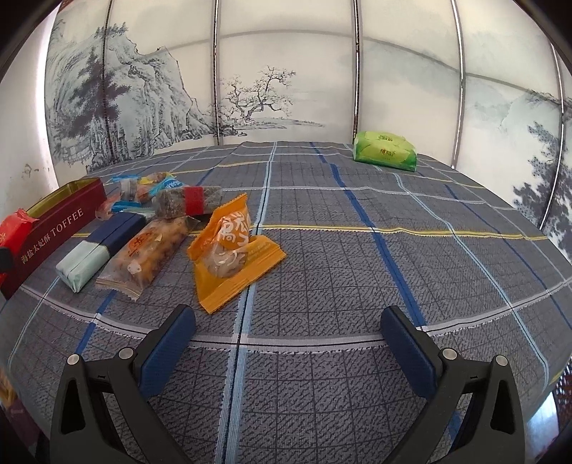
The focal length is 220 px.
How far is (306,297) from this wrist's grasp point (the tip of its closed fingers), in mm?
11

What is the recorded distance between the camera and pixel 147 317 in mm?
110

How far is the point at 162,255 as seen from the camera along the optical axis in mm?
149

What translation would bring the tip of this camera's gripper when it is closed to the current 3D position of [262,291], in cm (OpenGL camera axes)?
(-1.6, 0.6, -0.5)

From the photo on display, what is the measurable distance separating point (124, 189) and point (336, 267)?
9.86 inches

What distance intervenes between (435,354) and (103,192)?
1.298 ft

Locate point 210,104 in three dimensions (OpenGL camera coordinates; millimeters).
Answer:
(-272, 488, -638)

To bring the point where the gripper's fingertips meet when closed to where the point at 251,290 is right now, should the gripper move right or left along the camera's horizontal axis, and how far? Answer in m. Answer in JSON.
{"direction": "left", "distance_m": 0.024}

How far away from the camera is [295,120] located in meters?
0.677

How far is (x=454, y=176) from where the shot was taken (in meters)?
0.412

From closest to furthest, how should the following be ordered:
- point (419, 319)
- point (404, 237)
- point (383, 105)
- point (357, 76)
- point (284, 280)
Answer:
point (419, 319) < point (284, 280) < point (404, 237) < point (357, 76) < point (383, 105)

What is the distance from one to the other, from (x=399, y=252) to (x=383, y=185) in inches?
6.67

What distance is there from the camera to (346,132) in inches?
27.32

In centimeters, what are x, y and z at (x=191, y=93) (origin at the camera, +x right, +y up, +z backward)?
(-34.2, 53.2, -59.9)

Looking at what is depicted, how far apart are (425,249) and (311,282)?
0.112 meters

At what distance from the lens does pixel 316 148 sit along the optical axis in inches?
20.37

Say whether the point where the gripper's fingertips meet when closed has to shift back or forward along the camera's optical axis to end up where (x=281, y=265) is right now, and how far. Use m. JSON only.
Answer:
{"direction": "forward", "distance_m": 0.025}

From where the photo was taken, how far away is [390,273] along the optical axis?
14.5 centimetres

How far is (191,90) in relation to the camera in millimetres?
593

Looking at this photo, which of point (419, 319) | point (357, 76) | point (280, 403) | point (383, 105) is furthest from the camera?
point (383, 105)

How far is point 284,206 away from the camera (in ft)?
0.766

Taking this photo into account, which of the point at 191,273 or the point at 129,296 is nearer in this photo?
the point at 129,296

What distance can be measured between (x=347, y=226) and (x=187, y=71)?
798mm

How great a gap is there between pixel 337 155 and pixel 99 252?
468mm

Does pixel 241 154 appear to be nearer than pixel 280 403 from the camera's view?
No

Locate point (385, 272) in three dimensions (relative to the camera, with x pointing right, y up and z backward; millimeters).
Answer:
(70, -22, -146)

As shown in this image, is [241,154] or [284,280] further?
[241,154]
